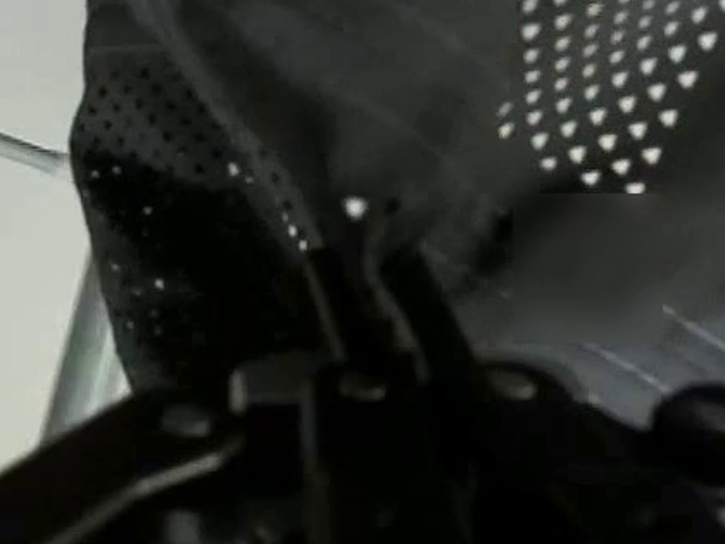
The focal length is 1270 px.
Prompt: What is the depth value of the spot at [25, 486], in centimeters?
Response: Depth: 11.1 cm.

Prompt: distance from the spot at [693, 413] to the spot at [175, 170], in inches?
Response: Straight line: 2.8 in.

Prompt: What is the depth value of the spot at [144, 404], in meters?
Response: 0.123 m.

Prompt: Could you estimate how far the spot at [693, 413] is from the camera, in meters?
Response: Roughly 0.131 m from the viewpoint.

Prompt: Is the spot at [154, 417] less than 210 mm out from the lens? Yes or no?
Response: yes

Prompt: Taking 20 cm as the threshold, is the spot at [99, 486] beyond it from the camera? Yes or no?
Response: no

